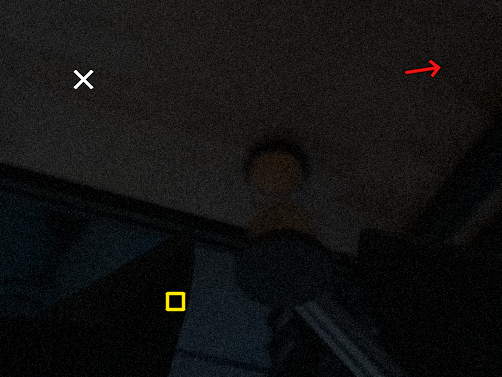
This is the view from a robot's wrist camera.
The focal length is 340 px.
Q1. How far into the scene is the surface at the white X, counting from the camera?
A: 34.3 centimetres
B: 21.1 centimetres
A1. B: 21.1 centimetres

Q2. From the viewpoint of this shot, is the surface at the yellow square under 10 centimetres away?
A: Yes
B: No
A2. A: Yes

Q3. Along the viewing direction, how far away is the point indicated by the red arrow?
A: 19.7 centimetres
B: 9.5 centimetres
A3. A: 19.7 centimetres

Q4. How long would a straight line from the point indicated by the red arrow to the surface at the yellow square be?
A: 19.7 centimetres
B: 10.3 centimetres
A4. A: 19.7 centimetres

